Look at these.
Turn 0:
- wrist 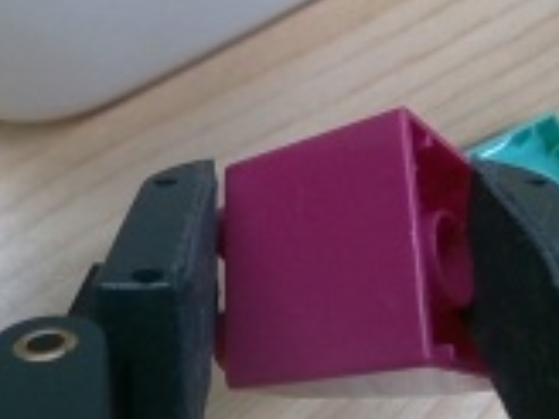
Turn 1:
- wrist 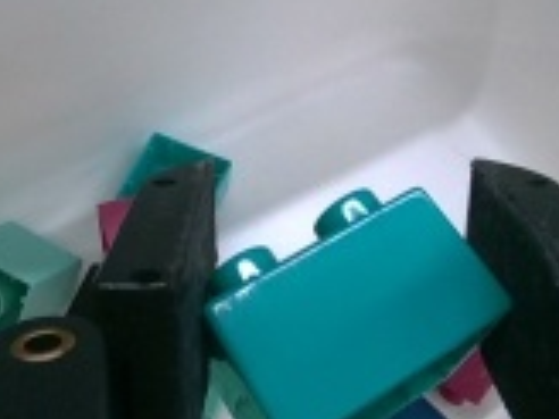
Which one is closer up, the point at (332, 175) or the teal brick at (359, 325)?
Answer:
The teal brick at (359, 325)
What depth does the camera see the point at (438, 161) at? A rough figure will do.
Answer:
About 0.31 m
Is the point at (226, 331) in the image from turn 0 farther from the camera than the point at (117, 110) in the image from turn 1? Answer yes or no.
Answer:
No
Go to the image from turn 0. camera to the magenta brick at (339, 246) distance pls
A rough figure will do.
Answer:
About 0.10 m
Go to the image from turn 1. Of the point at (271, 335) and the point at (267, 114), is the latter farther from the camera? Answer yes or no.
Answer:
Yes
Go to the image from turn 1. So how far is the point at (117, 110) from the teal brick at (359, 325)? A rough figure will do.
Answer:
About 0.19 m
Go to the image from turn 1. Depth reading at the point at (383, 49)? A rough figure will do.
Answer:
About 0.32 m
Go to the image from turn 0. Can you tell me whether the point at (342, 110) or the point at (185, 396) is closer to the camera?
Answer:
The point at (185, 396)
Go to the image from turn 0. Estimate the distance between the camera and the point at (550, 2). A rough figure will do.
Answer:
About 0.20 m
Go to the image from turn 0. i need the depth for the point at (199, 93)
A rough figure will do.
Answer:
About 0.18 m
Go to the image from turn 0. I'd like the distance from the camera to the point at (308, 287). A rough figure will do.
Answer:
About 0.10 m
